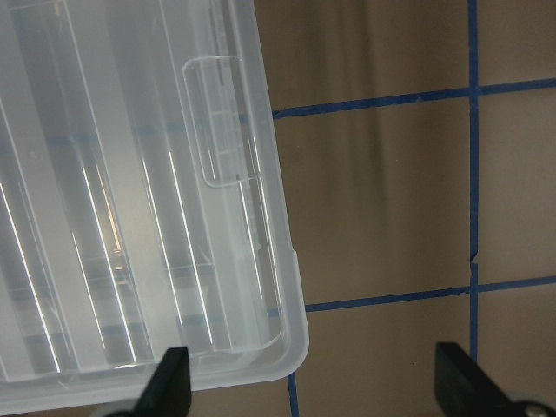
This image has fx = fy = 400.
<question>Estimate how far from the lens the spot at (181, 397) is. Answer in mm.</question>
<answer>approx. 133 mm</answer>
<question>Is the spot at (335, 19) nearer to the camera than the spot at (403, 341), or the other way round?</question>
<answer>the spot at (335, 19)</answer>
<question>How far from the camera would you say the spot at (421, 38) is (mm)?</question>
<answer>approx. 435 mm</answer>
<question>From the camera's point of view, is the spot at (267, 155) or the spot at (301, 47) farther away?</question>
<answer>the spot at (301, 47)</answer>
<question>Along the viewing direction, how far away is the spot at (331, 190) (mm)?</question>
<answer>approx. 470 mm</answer>
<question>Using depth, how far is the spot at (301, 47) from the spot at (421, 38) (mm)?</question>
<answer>approx. 130 mm</answer>
